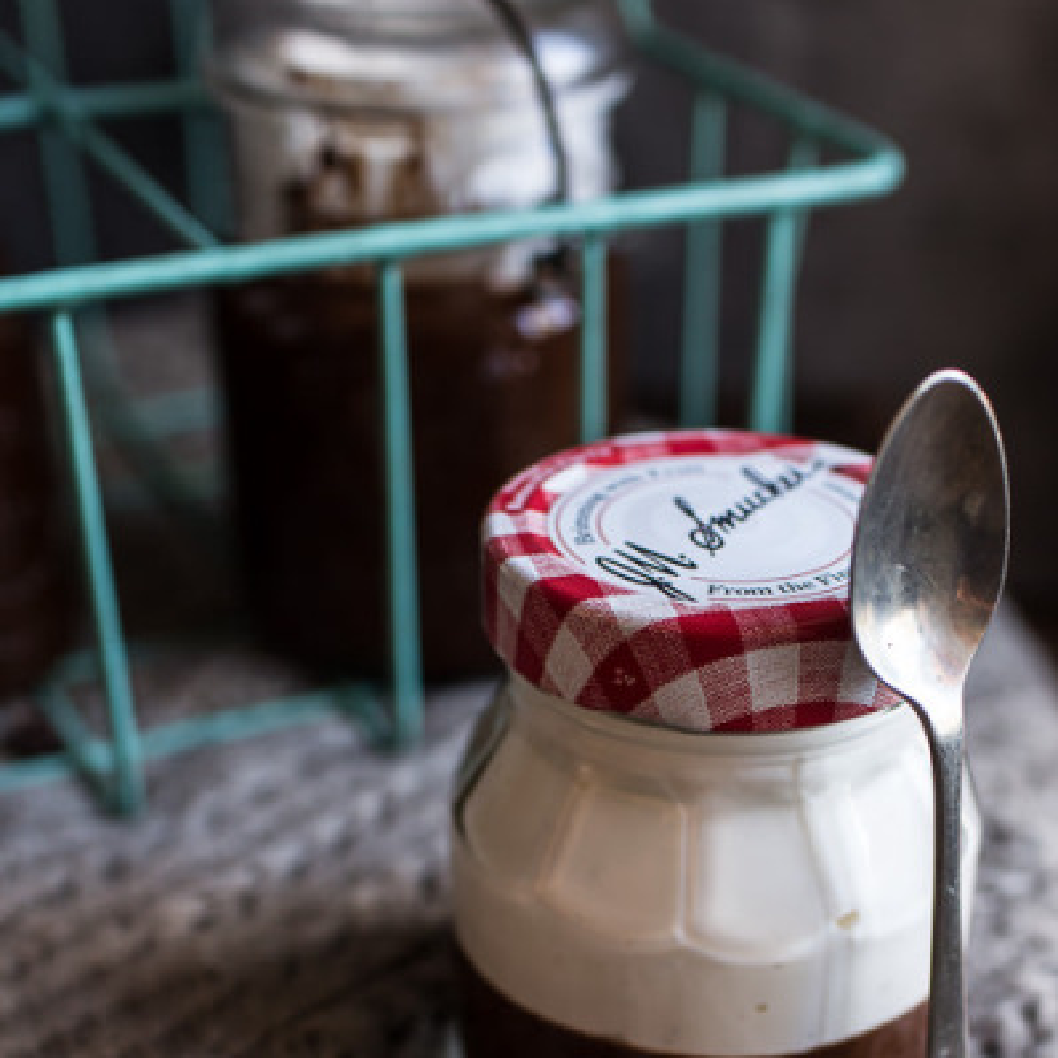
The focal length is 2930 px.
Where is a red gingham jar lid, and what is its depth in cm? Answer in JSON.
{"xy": [681, 580], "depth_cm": 40.4}
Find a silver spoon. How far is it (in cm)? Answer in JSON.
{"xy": [923, 663], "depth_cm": 40.3}
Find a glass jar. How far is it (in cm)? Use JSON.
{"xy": [692, 828], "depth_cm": 41.7}
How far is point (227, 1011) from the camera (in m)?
0.487
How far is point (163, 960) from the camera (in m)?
0.497
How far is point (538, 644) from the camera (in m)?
0.404
